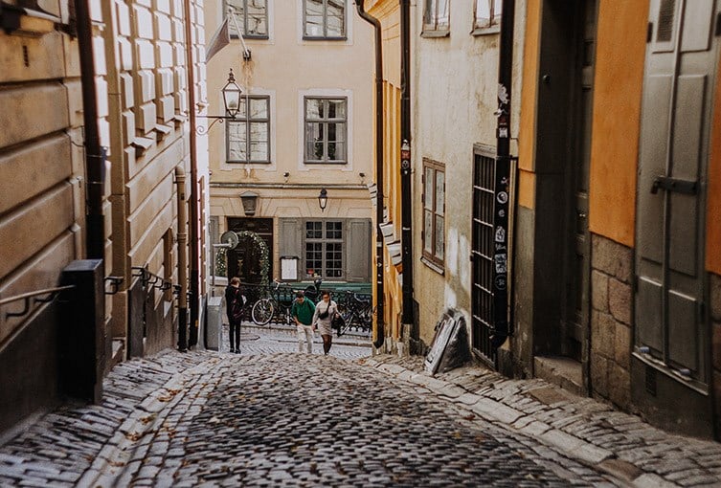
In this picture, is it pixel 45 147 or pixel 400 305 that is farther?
pixel 400 305

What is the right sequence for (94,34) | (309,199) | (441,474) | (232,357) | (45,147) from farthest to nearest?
(309,199) > (232,357) > (94,34) > (45,147) > (441,474)

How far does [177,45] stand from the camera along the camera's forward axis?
1820 cm

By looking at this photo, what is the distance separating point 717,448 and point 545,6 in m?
4.62

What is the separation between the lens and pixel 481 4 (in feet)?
39.8

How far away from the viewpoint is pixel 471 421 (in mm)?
9023

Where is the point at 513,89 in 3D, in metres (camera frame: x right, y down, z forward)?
(1.46, -1.47, 10.69)

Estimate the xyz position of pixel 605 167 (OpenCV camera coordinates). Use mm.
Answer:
(1850, -575, 8461)

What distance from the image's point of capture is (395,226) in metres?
18.2

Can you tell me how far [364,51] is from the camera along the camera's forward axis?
99.3ft

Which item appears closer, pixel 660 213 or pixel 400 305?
pixel 660 213

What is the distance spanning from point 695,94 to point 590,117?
280 cm

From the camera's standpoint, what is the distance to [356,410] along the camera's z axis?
930cm

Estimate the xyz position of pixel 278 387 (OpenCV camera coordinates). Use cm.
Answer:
(-81, 141, 1106)

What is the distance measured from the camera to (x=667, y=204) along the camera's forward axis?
723 centimetres

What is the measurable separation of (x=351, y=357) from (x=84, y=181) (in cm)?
1227

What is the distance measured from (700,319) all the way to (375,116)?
13.4 m

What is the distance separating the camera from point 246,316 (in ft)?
87.0

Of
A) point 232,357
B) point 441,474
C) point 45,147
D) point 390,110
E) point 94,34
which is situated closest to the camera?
point 441,474

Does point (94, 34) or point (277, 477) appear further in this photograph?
point (94, 34)

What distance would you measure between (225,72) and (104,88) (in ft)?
62.9

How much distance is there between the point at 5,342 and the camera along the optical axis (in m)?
7.00

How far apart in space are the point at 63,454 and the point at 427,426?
2.71 m
